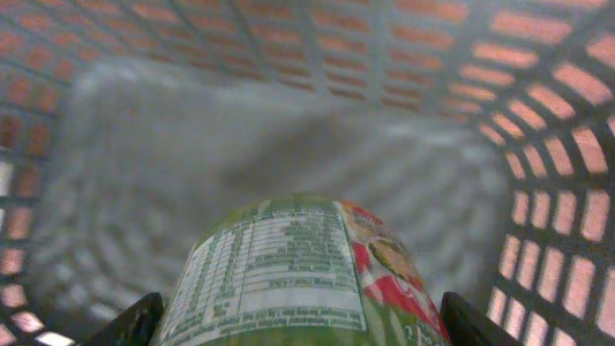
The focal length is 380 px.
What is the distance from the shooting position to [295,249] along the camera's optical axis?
7.6 centimetres

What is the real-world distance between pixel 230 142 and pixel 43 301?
0.20 metres

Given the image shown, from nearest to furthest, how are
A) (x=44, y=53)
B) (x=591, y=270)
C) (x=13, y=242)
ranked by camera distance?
(x=591, y=270) < (x=44, y=53) < (x=13, y=242)

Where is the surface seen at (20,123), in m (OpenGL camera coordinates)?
(-0.217, 0.037, -0.279)

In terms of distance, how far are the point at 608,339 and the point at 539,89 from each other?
0.11m

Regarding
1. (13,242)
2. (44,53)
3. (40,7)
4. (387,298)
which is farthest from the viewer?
(13,242)

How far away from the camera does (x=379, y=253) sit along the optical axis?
80mm

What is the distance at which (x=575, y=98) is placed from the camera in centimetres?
16.6

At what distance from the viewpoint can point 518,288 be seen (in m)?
0.22

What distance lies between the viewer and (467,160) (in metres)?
0.27

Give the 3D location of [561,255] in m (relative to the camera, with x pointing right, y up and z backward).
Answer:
(0.128, -0.042, -0.188)

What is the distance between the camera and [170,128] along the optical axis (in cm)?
30.5

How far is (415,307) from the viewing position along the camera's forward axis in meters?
0.07

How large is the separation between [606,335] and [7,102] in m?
0.37

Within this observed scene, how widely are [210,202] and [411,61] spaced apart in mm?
184

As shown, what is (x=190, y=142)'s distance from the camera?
0.30m

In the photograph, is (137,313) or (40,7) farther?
(40,7)

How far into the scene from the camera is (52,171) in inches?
12.17

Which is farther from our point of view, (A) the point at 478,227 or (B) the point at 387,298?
(A) the point at 478,227

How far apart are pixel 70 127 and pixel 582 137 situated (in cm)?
35.7

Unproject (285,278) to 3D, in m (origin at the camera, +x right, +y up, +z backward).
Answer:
(-0.004, -0.020, -0.069)

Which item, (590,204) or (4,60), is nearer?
(590,204)

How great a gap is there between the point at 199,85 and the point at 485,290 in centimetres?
26.3
